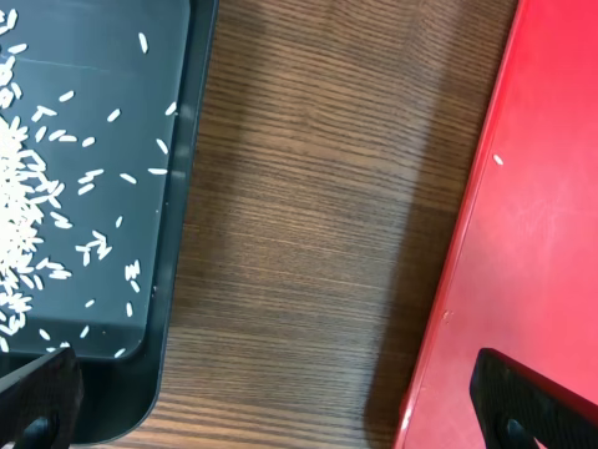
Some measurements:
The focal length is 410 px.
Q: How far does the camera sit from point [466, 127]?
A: Its depth is about 194 mm.
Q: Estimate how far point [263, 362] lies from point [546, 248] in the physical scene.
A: Somewhere around 159 mm.
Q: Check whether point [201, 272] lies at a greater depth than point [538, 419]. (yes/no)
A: Yes.
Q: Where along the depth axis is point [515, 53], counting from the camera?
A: Maybe 187 mm.
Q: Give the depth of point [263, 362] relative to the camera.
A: Looks like 199 mm.
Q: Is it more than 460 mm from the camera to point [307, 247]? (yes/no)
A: No.
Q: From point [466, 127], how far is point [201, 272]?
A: Estimated: 141 mm.
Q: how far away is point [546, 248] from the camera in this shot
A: Depth: 218 mm.
